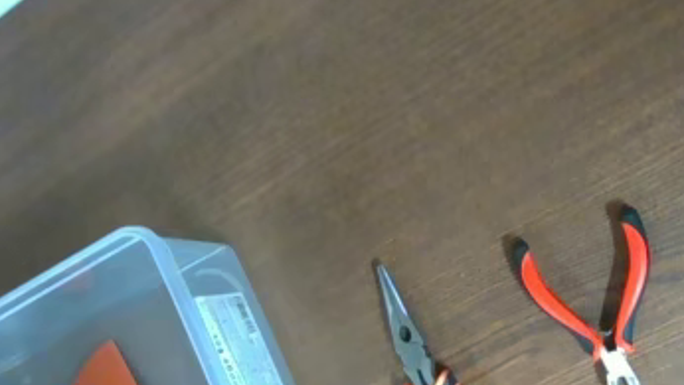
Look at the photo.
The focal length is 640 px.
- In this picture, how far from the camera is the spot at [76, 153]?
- 516 millimetres
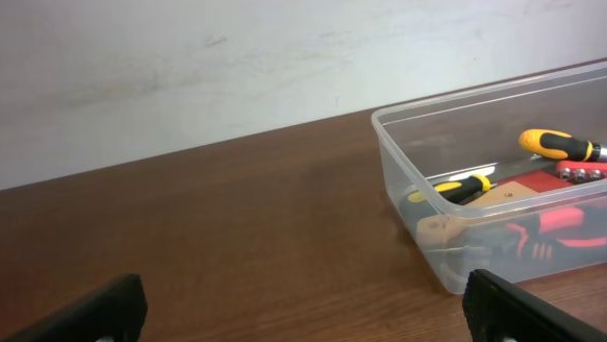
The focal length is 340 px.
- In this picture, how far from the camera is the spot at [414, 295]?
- 280 millimetres
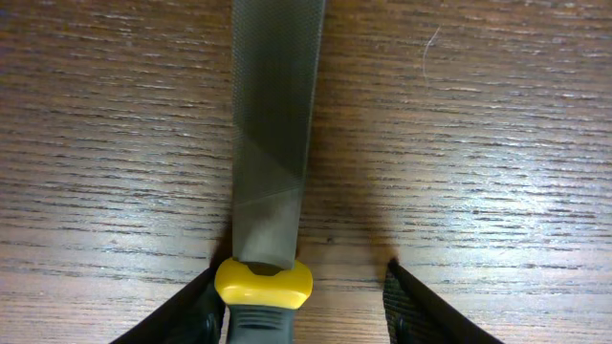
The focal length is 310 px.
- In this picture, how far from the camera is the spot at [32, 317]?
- 105 millimetres
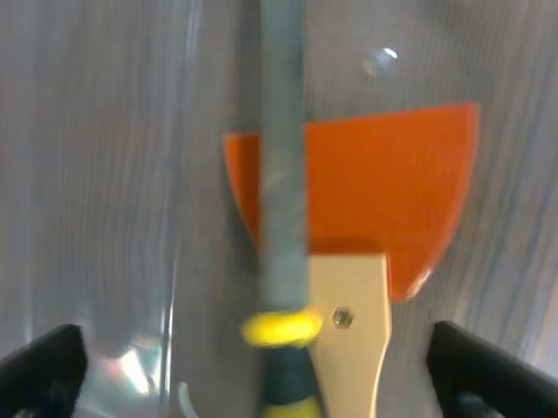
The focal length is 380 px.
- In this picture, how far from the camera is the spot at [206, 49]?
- 165 millimetres
